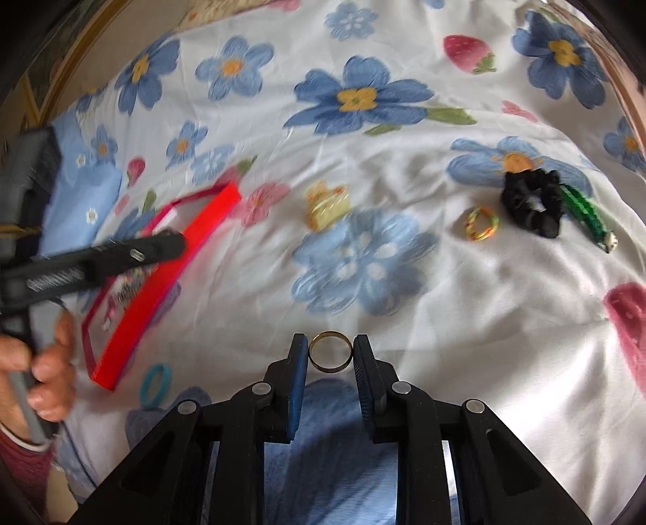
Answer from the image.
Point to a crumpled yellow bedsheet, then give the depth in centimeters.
crumpled yellow bedsheet not visible
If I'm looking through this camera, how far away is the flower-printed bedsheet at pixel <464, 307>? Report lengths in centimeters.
13.0 cm
